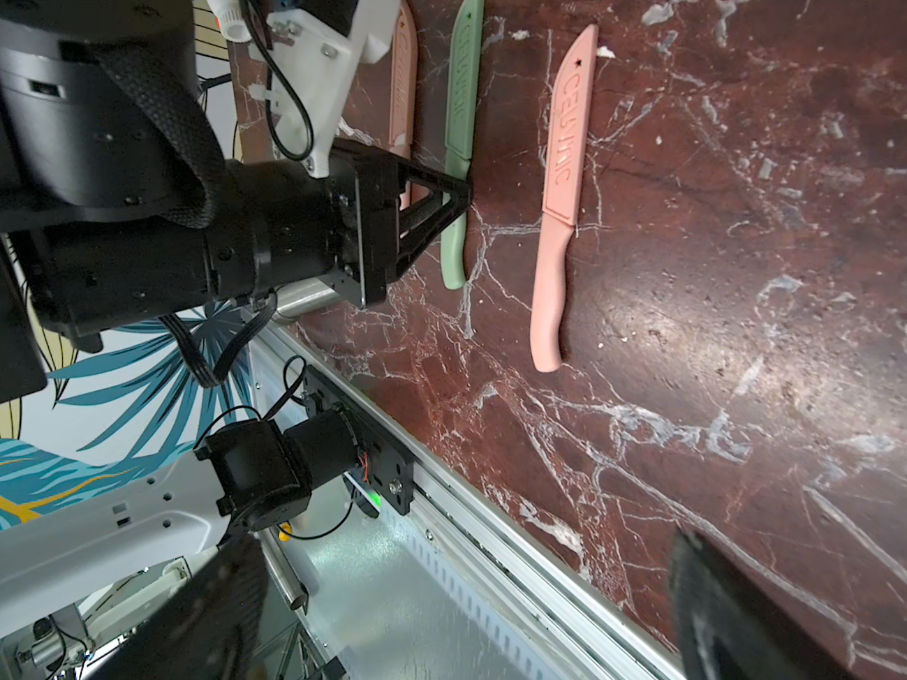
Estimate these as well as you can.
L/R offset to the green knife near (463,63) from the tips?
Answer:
Measured sideways from the fingers, the position of the green knife near (463,63) is 0.003m to the left.
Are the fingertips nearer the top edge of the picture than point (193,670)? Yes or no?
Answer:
Yes.
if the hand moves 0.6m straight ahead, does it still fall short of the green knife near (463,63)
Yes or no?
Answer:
No
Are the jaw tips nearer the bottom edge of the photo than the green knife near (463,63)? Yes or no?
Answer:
Yes.
